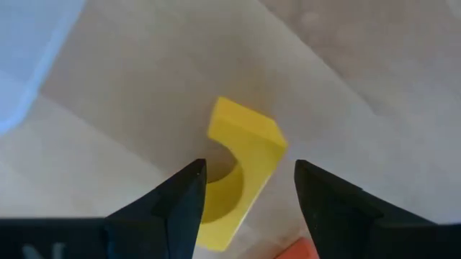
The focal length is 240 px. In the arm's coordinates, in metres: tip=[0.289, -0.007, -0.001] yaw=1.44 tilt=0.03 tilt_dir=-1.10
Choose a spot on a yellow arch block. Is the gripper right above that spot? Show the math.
Yellow arch block: pixel (242, 129)
Where the gripper would land: (252, 170)
Offset right in the picture ≈ -0.005 m
Offset up in the picture ≈ 0.025 m
Picture right, in the arm's axes = (cos(yaw), sin(yaw)) = (cos(1.44), sin(1.44)) = (0.130, 0.991)
Picture up, in the arm's axes = (-sin(yaw), cos(yaw)) = (-0.991, 0.130)
Move = offset right × picture right + offset up × picture up = -0.005 × (0.130, 0.991) + 0.025 × (-0.991, 0.130) = (-0.025, -0.002) m
Target = tip + move = (0.289, -0.007) + (-0.025, -0.002) = (0.264, -0.009) m
Length of the move = √((-0.025)² + (-0.002)²) = 0.025 m
Lined up (within 0.02 m)? 0.025 ≥ 0.02, so no
